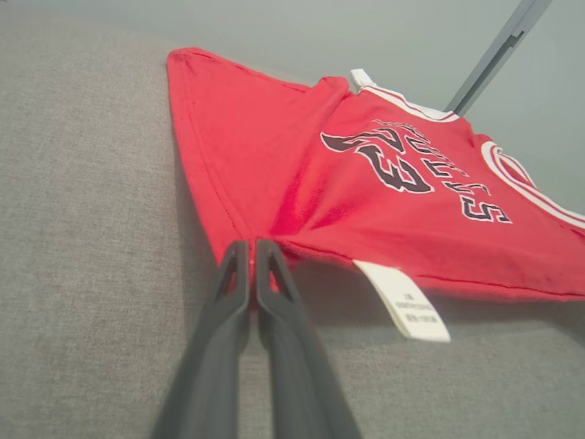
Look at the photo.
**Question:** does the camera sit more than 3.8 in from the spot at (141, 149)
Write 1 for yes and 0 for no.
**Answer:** 1

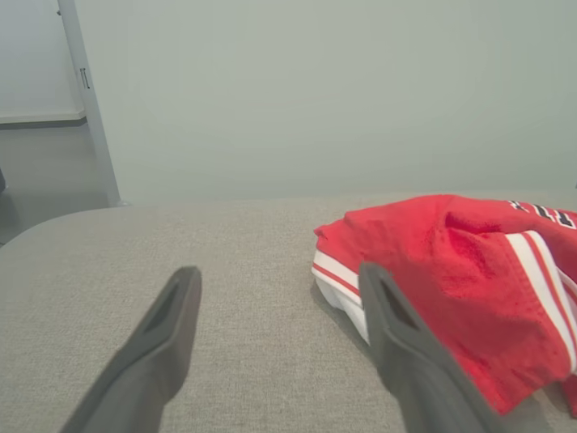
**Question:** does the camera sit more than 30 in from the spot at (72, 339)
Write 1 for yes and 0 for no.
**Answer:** 0

